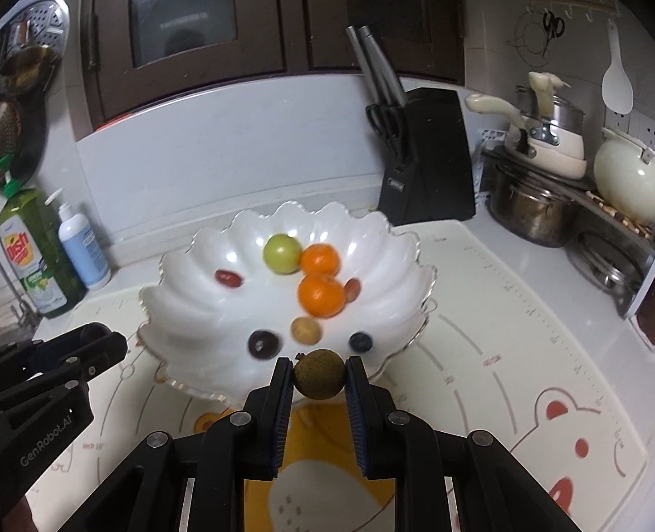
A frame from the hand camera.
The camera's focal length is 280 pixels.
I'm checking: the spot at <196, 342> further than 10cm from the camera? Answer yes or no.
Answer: yes
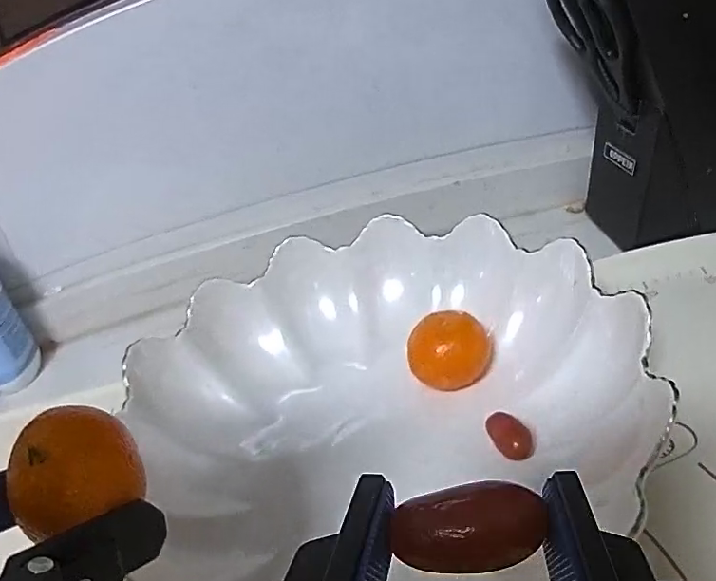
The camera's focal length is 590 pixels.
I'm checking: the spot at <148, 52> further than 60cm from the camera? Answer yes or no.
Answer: no
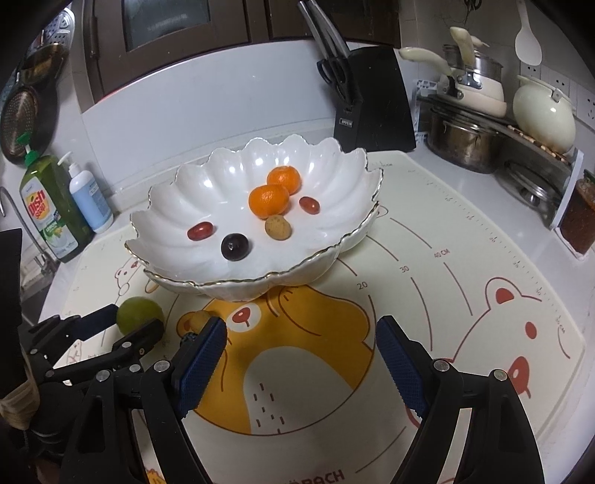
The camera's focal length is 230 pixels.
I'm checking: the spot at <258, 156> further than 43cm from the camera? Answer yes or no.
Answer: no
